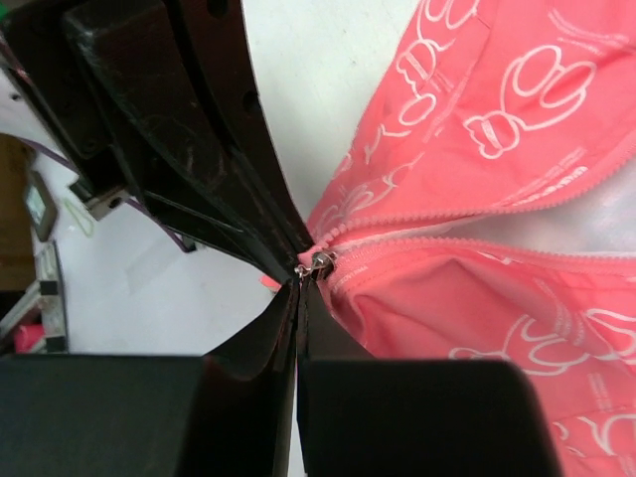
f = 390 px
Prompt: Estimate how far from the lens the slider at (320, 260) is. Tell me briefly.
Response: Estimated at 15.6 cm.

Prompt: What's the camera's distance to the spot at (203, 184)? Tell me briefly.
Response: Roughly 13.0 cm from the viewpoint.

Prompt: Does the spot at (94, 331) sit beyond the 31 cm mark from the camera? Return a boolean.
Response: True

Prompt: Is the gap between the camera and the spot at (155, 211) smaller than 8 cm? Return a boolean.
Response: False

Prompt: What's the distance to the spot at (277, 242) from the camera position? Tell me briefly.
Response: Depth: 15.2 cm.

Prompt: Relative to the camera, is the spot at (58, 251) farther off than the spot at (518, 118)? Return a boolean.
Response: True

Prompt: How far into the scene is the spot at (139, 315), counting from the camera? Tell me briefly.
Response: 54.6 cm.

